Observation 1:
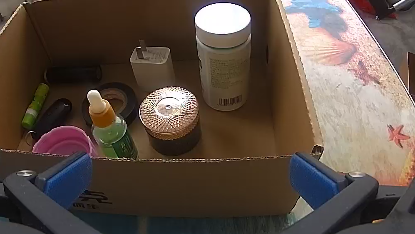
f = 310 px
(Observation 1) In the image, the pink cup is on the left.
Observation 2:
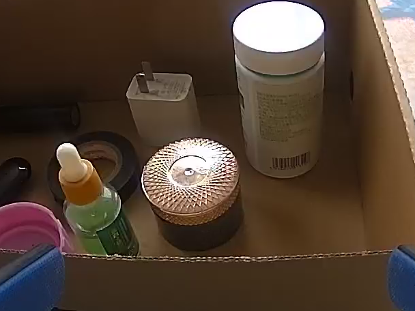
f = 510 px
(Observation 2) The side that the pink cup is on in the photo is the left.
